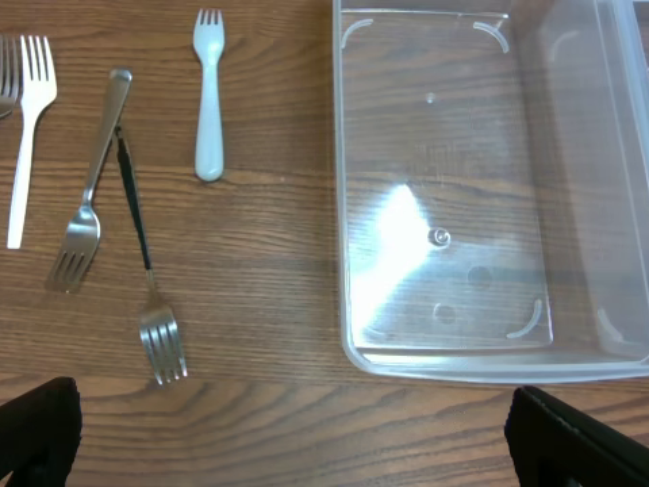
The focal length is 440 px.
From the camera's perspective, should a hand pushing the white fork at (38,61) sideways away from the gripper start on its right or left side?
right

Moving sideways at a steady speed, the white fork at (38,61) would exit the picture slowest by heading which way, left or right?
right

